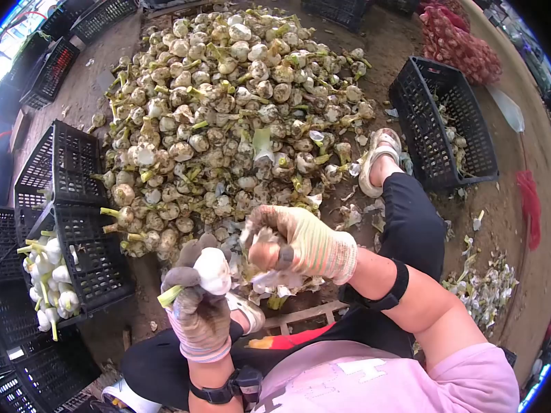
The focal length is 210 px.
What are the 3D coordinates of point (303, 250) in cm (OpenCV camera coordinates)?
(2.8, 4.4, 20.7)

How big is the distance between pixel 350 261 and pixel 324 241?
0.120 feet

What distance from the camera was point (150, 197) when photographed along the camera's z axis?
1.649 ft

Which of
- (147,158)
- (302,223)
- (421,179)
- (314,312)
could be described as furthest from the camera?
(421,179)

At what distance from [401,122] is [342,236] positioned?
2.246 ft

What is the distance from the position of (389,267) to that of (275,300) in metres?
0.441

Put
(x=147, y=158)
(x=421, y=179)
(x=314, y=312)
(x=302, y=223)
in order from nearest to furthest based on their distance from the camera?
1. (x=302, y=223)
2. (x=147, y=158)
3. (x=314, y=312)
4. (x=421, y=179)

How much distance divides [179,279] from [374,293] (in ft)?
0.737

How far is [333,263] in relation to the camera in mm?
212

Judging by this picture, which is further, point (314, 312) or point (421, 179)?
point (421, 179)

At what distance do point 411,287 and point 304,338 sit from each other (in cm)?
30.2

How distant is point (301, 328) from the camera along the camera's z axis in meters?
0.587

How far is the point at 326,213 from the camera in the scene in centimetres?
62.5

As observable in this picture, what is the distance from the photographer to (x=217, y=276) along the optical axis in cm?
18.7

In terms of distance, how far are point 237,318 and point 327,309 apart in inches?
10.40

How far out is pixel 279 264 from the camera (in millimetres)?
195

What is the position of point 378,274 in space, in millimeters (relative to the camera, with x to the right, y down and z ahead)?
(119, 76, 213)

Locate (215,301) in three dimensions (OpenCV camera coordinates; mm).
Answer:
(-73, 116, 235)

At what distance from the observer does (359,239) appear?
62.5cm

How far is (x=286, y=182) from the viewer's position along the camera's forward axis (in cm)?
60.3

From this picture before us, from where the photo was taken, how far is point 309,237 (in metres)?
0.213
